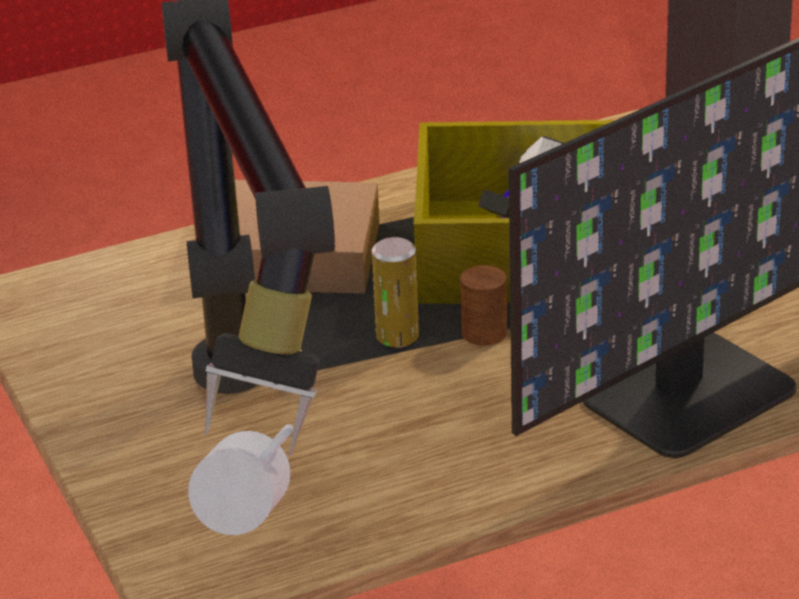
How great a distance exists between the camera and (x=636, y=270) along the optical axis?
2.643 m

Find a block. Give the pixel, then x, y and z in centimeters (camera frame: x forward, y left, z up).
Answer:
[494, 203], at (301.2, -12.2, 12.3)

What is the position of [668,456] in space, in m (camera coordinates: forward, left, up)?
(2.713, -0.310, -0.181)

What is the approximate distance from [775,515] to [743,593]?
215mm

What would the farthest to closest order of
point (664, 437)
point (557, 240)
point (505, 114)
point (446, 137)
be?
point (505, 114) > point (446, 137) > point (664, 437) > point (557, 240)

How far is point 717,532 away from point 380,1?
2.149 meters

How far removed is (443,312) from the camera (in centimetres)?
298.6

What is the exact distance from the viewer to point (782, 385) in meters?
2.811

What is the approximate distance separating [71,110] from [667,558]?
2.013 m

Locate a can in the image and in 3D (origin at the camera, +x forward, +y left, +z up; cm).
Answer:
[395, 292], at (287.2, 0.5, 0.9)

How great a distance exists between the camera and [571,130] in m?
3.143

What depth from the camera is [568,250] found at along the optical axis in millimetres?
2553

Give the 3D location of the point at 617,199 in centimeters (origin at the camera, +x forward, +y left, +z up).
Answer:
(257.0, -23.9, 11.0)

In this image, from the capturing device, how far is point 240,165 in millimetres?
2519

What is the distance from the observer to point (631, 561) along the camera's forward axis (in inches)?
153.90

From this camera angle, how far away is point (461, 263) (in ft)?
9.739

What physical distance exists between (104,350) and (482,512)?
57.7 cm

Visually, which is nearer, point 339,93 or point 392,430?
point 392,430
